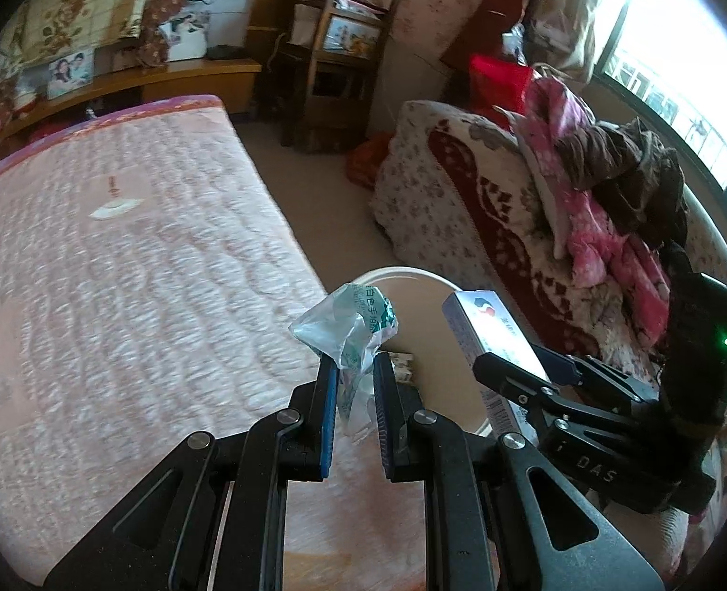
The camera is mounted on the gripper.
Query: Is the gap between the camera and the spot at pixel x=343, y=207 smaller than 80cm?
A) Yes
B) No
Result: B
